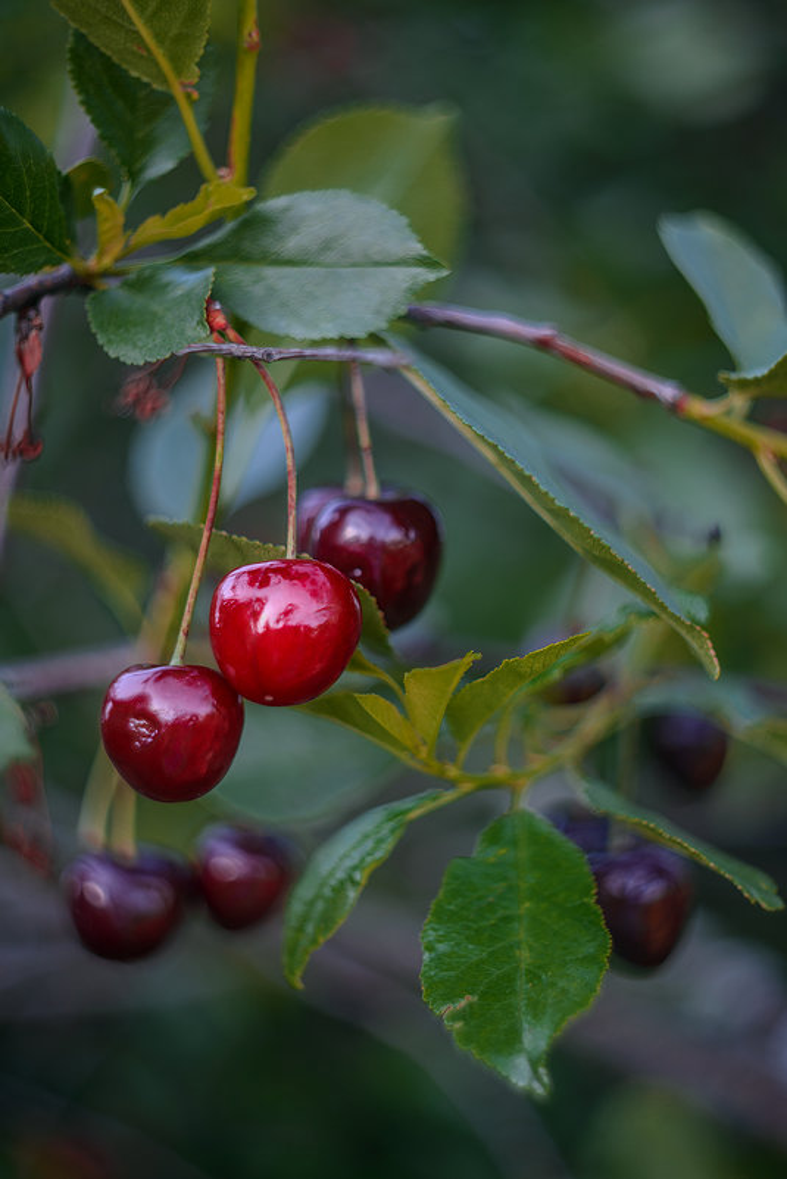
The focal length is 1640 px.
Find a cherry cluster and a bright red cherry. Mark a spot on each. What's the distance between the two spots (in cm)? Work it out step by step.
Cherry cluster: pixel (169, 886), depth ~ 29.0 cm
Bright red cherry: pixel (284, 629), depth ~ 20.6 cm
Gap across the image ~ 5.4 cm
Depth gap = 29.0 - 20.6 = 8.4 cm
Total distance = sqrt(gap across the image**2 + depth gap**2) = sqrt(5.4**2 + 8.4**2) = 10.0 cm
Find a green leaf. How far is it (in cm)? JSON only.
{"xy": [555, 496], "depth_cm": 21.2}
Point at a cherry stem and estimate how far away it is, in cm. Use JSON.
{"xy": [211, 510], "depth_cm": 21.9}
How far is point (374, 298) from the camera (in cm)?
21.8
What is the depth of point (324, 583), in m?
0.212
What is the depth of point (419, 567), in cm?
24.1
